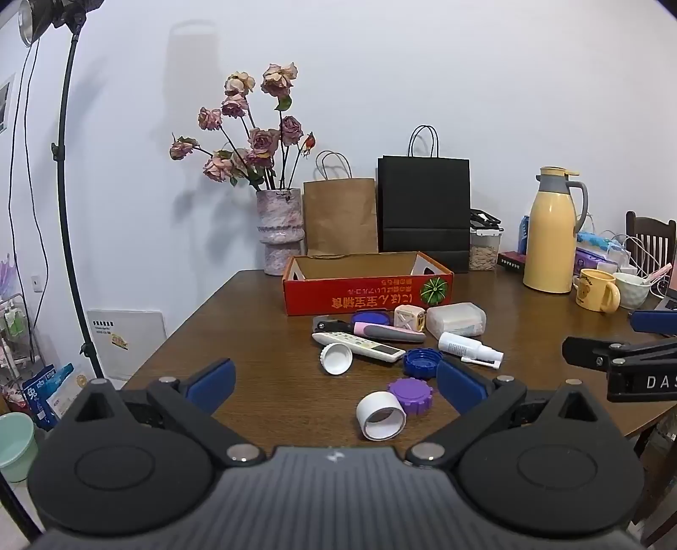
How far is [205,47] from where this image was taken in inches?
30.33

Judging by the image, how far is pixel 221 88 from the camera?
0.82m

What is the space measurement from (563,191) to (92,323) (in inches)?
67.18

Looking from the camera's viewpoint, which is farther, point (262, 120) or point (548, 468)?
point (262, 120)

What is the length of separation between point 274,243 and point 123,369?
925 millimetres

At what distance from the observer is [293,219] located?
2.742 feet

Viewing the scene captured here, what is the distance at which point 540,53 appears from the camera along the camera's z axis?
2.444 ft

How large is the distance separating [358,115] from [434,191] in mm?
326

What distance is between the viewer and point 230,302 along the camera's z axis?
670 millimetres

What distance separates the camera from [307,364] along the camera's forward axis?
42.5 cm

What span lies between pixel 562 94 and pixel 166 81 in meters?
1.42

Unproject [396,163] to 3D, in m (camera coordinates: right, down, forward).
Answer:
(0.160, -0.321, 0.800)

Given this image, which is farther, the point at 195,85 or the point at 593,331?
the point at 195,85

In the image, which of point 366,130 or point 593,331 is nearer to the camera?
point 593,331

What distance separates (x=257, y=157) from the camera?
69.7 centimetres

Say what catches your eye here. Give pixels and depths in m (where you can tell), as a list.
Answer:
- purple lid (411,394): 0.322 m
- clear case (456,320)
- red cardboard box (364,294): 0.588 m
- light stand (61,190)
- brown bag (341,214): 0.875 m
- yellow thermos (550,231): 0.626 m

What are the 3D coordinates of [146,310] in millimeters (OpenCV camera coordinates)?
(-713, 105, 1026)

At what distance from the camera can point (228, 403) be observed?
0.34m
